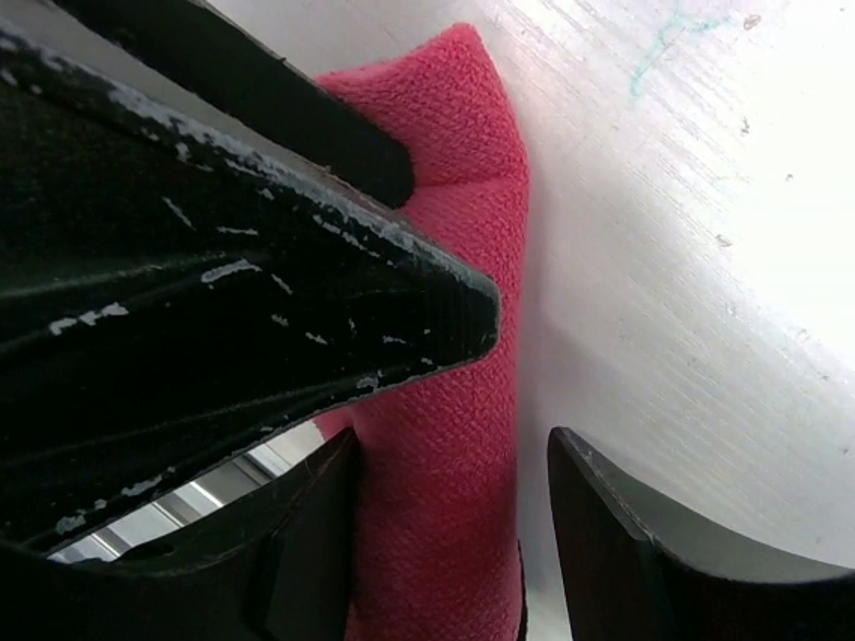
Query: Is the separation between the pink towel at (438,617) and the tool tip below 100 mm? True or false?
Result: True.
